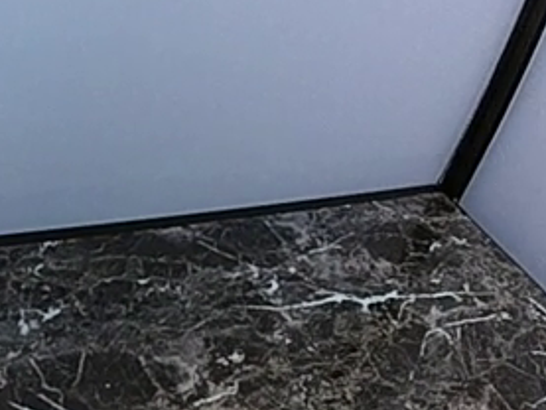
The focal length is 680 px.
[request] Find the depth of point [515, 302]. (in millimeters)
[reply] Approx. 769 millimeters.
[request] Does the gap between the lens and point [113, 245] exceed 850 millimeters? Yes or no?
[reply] No.
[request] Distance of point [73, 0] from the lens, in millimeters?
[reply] Approx. 503 millimeters.
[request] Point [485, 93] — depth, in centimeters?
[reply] Approx. 91.5 centimeters.
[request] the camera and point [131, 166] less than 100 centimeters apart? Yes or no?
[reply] Yes.
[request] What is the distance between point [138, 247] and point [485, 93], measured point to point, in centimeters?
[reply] Approx. 54.9 centimeters.
